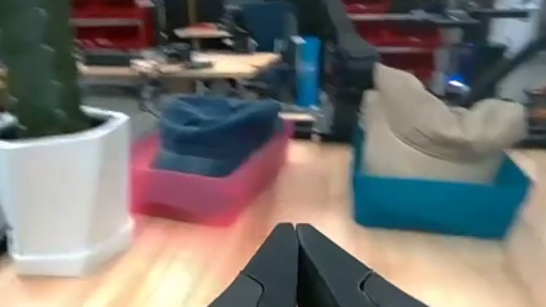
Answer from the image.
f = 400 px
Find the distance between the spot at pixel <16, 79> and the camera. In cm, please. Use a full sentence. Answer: The z-distance from the camera to the spot at pixel <16, 79> is 34.1 cm.
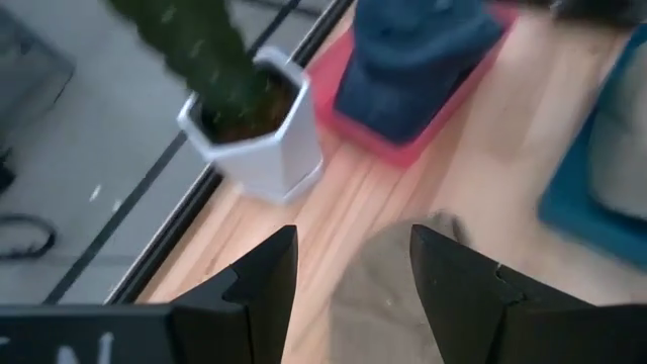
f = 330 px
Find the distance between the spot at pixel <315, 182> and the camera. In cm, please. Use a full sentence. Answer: The z-distance from the camera to the spot at pixel <315, 182> is 44.5 cm.
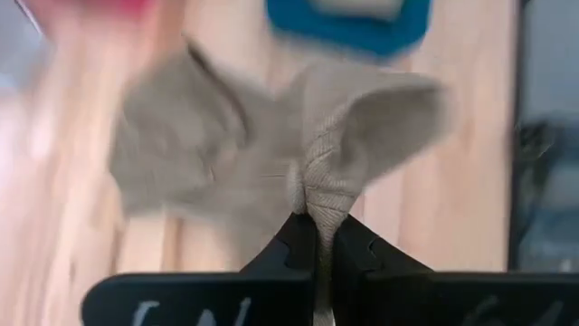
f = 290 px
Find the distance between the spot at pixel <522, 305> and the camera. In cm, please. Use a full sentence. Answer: The z-distance from the camera to the spot at pixel <522, 305> is 3.5 cm.
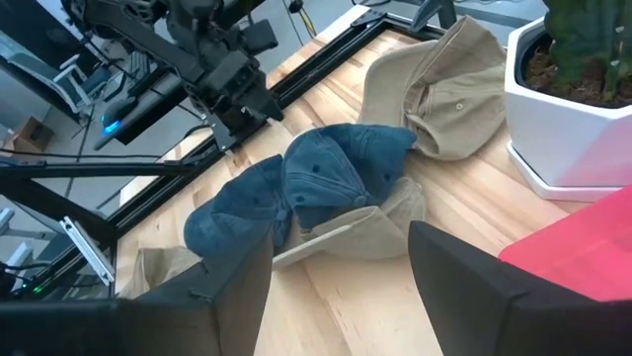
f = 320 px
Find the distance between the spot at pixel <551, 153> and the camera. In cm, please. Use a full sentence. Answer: The z-distance from the camera to the spot at pixel <551, 153> is 27.8 cm.
